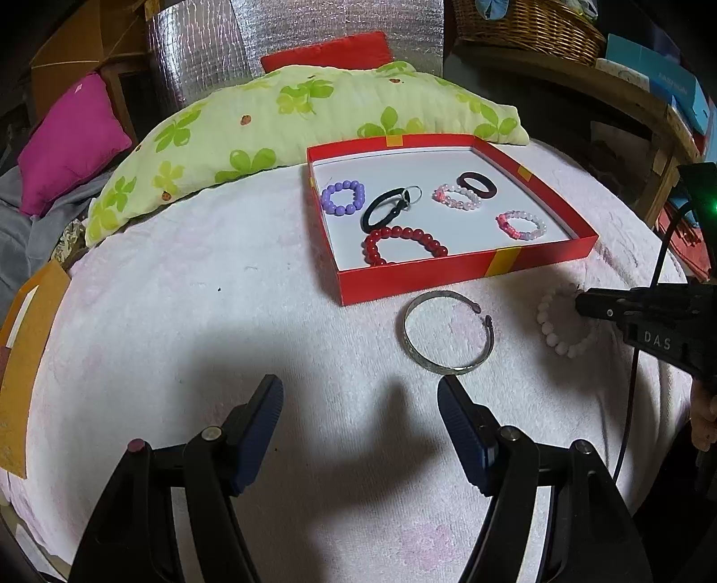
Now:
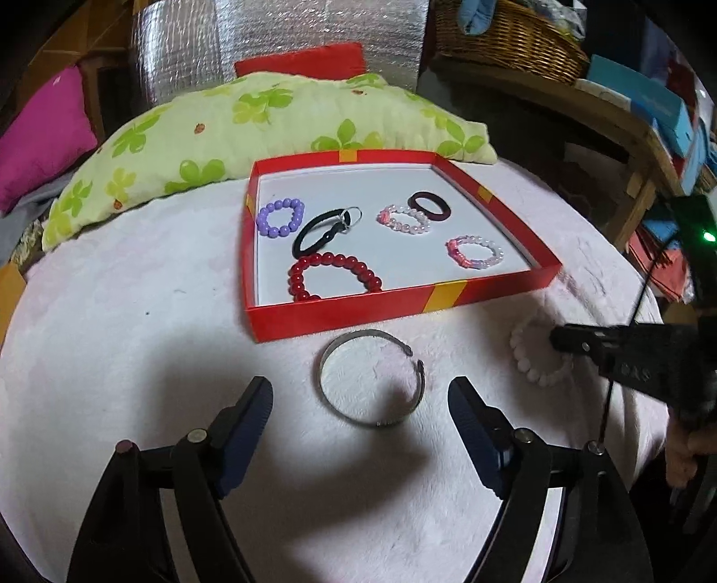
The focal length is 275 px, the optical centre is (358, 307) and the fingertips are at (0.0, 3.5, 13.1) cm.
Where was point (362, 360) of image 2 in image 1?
[438, 318]
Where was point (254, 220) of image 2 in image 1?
[319, 201]
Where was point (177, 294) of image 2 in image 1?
[248, 271]
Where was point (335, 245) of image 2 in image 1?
[399, 221]
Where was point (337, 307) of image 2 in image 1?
[413, 271]
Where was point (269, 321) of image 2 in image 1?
[354, 285]
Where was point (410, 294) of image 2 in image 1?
[475, 259]
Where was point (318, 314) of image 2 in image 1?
[397, 277]
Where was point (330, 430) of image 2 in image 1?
[416, 380]
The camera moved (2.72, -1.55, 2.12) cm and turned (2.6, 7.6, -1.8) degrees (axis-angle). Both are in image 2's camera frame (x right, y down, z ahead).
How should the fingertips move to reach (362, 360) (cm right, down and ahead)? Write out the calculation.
Same point in image 1: (438, 318)
Lens distortion: too large to triangulate
Depth ≈ 16.5 cm
Right of the camera = (x - centre x) × depth / focal length = (362 - 358) × 16.5 / 275 = 0.2 cm
Down from the camera = (y - centre y) × depth / focal length = (360 - 307) × 16.5 / 275 = 3.2 cm
From the fingertips = (right, down, depth) - fingertips = (0.2, 3.2, 16.5) - (0.0, 3.5, 13.1) = (0.2, -0.3, 3.4) cm
Between the fingers? no
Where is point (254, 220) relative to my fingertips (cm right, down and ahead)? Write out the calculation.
Same point in image 1: (319, 201)
Lens distortion: too large to triangulate
Depth ≈ 23.5 cm
Right of the camera ≈ -9.7 cm
Down from the camera ≈ -8.1 cm
From the fingertips = (right, down, depth) - fingertips = (-9.7, -8.1, 23.5) - (0.0, 3.5, 13.1) = (-9.7, -11.6, 10.4) cm
Between the fingers? no
